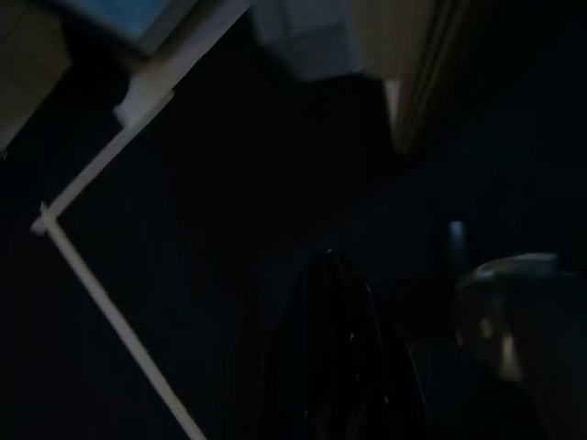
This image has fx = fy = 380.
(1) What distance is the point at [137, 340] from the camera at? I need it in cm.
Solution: I'd say 72.2 cm.
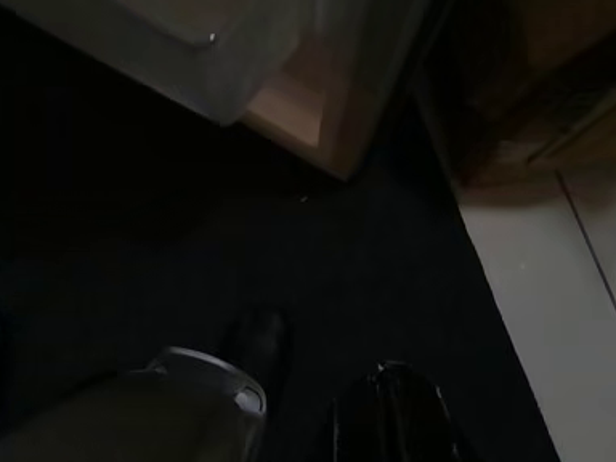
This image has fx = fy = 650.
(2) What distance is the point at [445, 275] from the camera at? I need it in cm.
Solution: I'd say 64.9 cm.
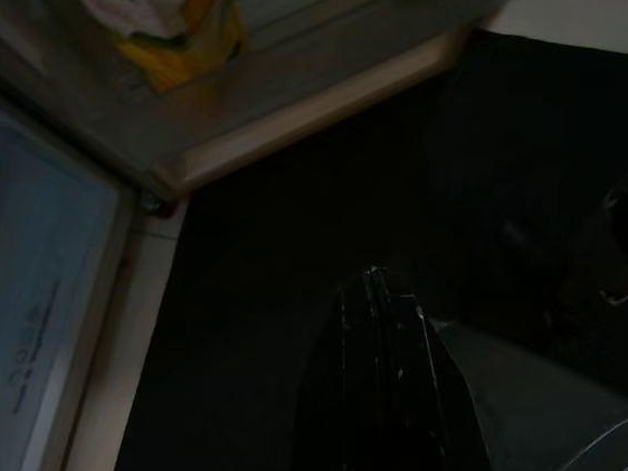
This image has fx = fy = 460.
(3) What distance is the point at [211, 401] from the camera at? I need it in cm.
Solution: I'd say 64.5 cm.
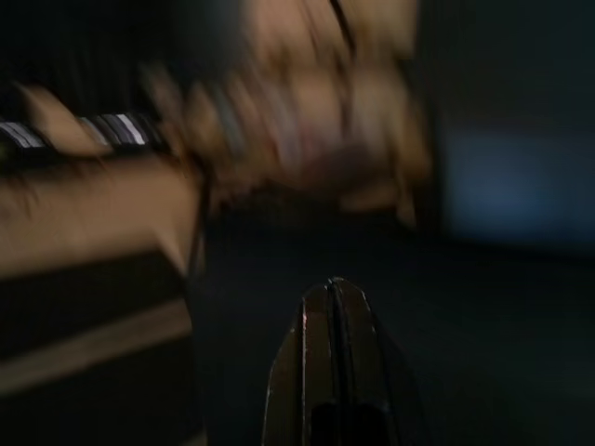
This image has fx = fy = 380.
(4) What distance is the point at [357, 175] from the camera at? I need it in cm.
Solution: I'd say 84.9 cm.
